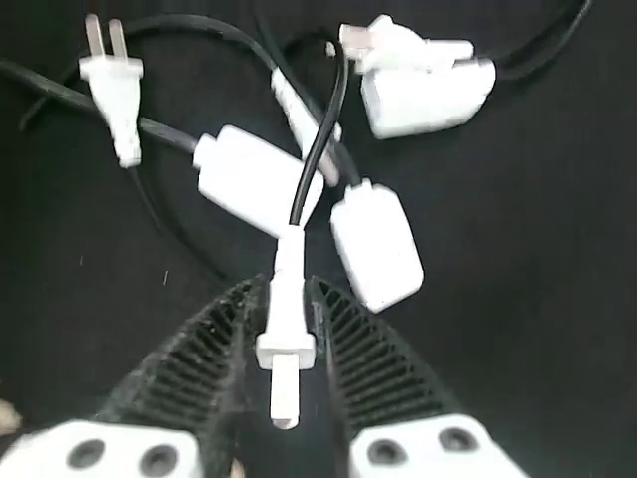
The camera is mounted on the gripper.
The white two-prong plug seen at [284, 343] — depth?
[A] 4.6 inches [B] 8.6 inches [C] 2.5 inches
[A] 4.6 inches
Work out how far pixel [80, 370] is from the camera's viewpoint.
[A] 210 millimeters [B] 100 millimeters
[A] 210 millimeters
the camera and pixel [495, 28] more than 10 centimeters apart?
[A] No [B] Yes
[B] Yes
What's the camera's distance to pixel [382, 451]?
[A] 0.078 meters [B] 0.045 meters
[A] 0.078 meters
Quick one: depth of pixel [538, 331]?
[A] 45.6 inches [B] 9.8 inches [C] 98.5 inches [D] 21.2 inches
[B] 9.8 inches
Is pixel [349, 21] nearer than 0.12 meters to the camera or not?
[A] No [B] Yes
[A] No
